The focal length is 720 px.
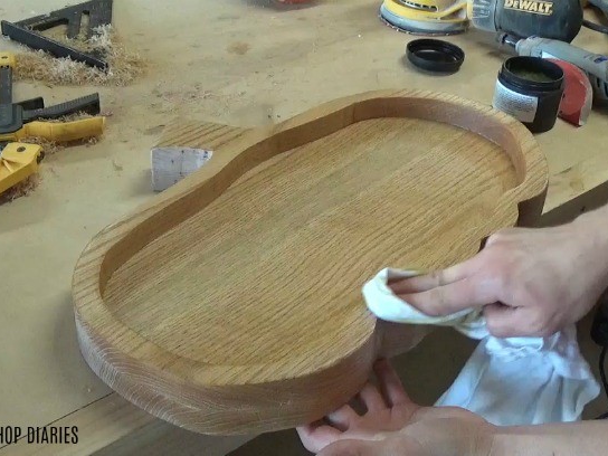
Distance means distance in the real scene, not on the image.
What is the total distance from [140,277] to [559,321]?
367 millimetres

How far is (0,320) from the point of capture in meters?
0.64

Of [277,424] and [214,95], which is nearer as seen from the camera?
[277,424]

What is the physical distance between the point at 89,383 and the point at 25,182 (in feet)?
0.97

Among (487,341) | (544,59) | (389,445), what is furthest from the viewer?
(544,59)

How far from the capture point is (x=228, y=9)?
1216mm

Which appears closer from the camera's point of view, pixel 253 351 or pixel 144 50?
pixel 253 351

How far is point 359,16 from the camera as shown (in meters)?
1.23

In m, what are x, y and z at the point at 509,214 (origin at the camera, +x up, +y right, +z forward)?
(0.01, 0.20, 0.71)

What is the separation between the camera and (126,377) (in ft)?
1.81

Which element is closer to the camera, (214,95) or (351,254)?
(351,254)

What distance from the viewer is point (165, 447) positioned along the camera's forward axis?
1.93 ft

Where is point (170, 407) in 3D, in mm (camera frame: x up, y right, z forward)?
(-136, -101, 547)

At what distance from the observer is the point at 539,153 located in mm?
771

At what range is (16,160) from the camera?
0.78m

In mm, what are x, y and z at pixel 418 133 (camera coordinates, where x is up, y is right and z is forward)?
(110, 134, 849)

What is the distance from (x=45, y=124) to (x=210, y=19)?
43cm

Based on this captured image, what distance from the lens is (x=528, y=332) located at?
0.62 m

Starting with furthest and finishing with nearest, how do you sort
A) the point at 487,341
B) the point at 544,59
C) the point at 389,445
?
1. the point at 544,59
2. the point at 487,341
3. the point at 389,445

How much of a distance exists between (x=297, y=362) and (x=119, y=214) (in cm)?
31

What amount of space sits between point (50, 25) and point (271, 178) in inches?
21.2

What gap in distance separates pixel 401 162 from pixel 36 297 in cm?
40

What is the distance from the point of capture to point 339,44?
1133mm
